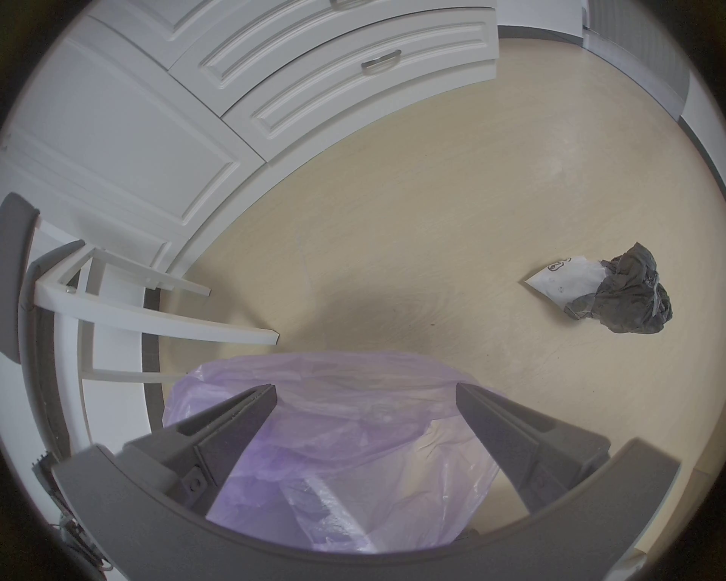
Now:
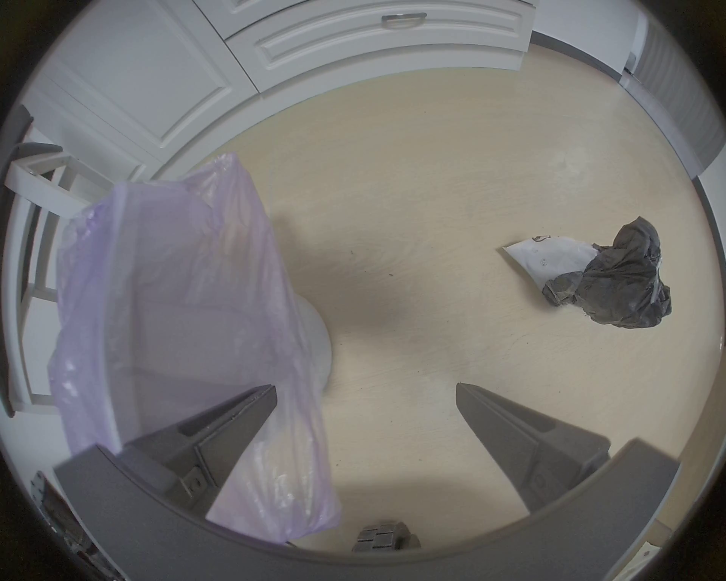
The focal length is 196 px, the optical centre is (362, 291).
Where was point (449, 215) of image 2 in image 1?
[472, 259]
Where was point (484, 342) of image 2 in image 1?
[520, 366]
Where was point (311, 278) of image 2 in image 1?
[363, 337]
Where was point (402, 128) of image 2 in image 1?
[410, 178]
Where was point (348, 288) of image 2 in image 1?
[398, 341]
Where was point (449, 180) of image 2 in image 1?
[464, 225]
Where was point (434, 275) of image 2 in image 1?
[469, 318]
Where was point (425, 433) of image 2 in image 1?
[483, 450]
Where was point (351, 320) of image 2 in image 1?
[406, 368]
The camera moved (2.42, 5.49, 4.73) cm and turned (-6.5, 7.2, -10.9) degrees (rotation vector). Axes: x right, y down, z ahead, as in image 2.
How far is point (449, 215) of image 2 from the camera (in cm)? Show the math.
Same point in image 1: (472, 259)
Lens distortion: too large to triangulate
Depth by eye ~ 25.7 cm
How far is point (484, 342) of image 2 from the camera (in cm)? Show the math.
Same point in image 1: (520, 366)
Lens distortion: too large to triangulate
Depth by eye ~ 21.9 cm
